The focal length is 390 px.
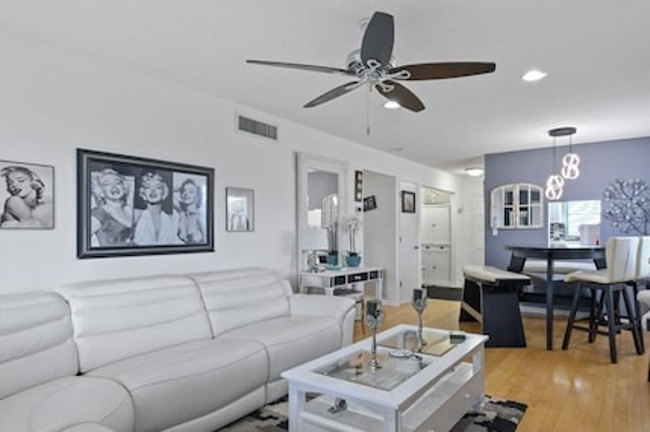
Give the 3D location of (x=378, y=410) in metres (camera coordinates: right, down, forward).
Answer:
(0.24, 0.86, 1.64)

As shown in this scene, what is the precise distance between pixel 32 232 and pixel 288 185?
226 centimetres

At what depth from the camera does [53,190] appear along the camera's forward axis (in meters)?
2.76

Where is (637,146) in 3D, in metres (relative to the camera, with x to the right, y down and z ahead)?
(4.16, -0.92, 4.84)

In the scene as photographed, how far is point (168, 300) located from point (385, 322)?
3016 mm

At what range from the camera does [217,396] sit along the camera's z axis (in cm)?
222

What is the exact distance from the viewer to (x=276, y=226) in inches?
165

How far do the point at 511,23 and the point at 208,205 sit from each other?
2.70 m

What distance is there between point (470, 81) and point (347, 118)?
1.48 m

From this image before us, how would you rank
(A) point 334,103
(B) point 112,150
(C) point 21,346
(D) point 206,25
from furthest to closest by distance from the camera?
(A) point 334,103 → (B) point 112,150 → (D) point 206,25 → (C) point 21,346

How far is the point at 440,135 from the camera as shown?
4739mm

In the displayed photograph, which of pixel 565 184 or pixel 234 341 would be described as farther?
pixel 565 184

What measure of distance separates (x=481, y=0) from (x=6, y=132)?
2.79 metres

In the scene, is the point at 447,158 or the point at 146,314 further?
the point at 447,158

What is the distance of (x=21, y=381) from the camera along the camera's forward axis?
1.99 m

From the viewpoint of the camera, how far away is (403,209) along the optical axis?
21.2 feet

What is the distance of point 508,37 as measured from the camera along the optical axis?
2.35 meters

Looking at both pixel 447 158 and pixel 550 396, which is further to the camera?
pixel 447 158

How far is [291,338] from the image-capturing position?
2.72 m

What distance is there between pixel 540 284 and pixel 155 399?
201 inches

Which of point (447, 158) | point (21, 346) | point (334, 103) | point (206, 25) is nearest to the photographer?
point (21, 346)

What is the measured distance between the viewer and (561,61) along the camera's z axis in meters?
2.64

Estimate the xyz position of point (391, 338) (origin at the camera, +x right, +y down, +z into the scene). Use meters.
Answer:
(0.48, 0.86, 2.63)
